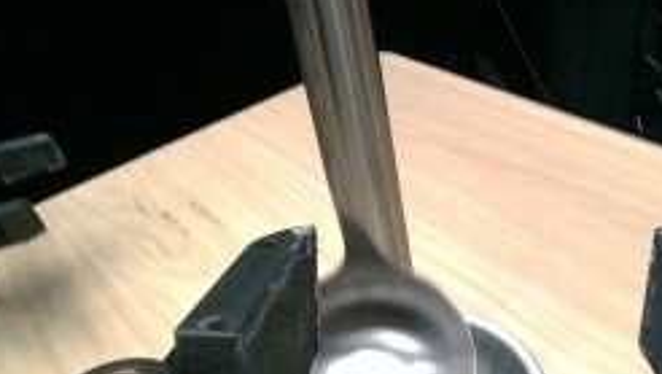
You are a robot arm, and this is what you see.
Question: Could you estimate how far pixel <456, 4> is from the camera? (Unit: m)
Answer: 1.359 metres

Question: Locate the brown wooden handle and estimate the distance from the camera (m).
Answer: can't see any brown wooden handle

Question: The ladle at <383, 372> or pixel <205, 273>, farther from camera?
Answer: pixel <205, 273>

